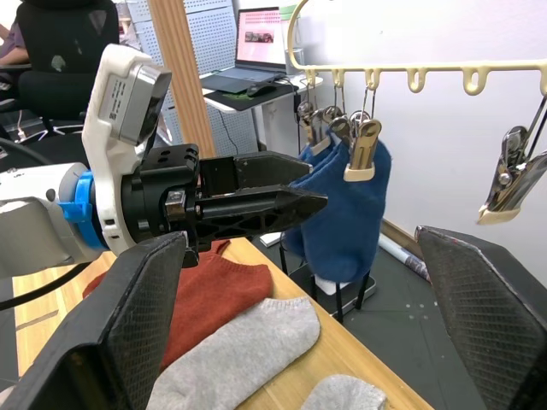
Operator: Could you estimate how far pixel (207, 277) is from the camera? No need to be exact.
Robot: About 41 centimetres.
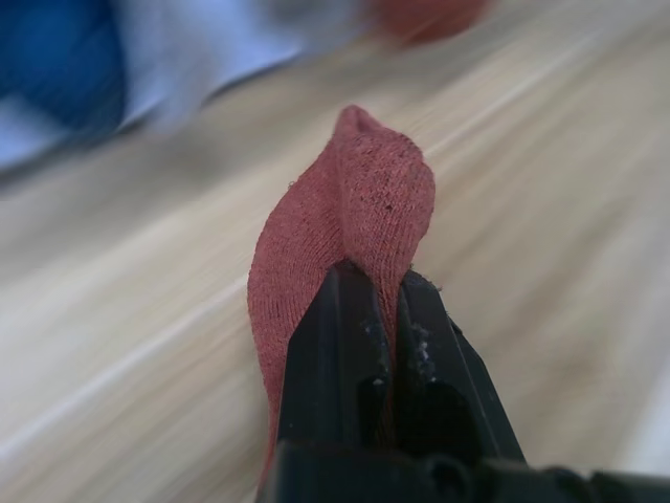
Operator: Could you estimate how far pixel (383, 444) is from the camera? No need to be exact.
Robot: About 6 centimetres.
